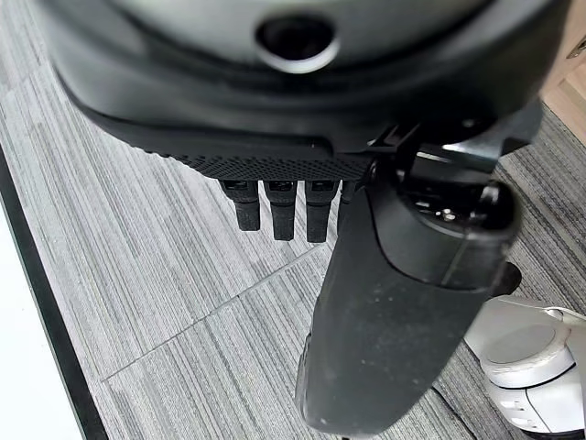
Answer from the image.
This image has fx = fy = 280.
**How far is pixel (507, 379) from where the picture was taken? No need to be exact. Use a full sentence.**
The z-distance from the camera to pixel (507, 379) is 26 cm.

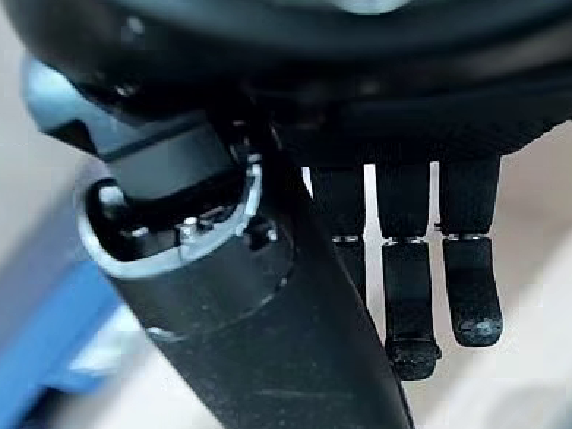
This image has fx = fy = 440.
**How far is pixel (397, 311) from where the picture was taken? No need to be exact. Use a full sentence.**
The z-distance from the camera to pixel (397, 311) is 13 cm.

